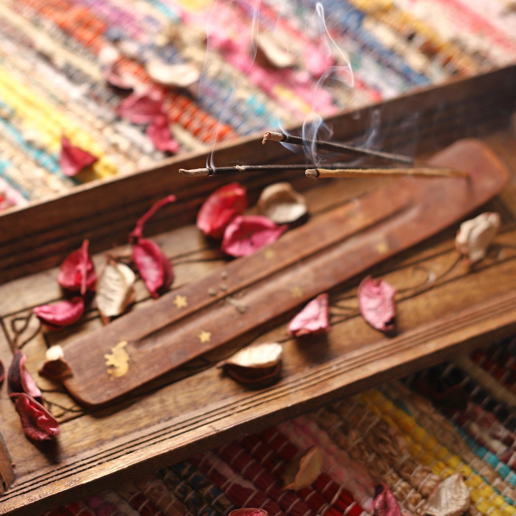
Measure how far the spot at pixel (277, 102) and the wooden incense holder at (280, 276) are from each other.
Around 10.6 centimeters
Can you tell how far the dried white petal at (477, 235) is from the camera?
Around 42.7 centimeters
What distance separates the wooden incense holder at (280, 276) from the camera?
Around 41.5 centimeters
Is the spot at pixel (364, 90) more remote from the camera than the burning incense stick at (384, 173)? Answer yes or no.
Yes
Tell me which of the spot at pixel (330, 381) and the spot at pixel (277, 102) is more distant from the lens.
The spot at pixel (277, 102)
